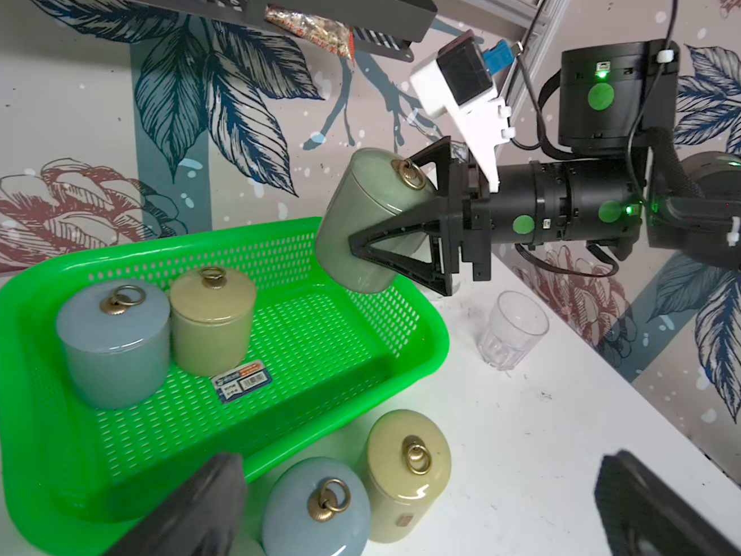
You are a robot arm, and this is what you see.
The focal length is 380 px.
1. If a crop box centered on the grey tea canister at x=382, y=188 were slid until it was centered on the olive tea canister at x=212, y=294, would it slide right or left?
Left
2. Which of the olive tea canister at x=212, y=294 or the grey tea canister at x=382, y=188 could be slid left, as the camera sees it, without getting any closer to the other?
The olive tea canister
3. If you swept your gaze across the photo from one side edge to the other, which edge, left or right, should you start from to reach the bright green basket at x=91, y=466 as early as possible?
Left
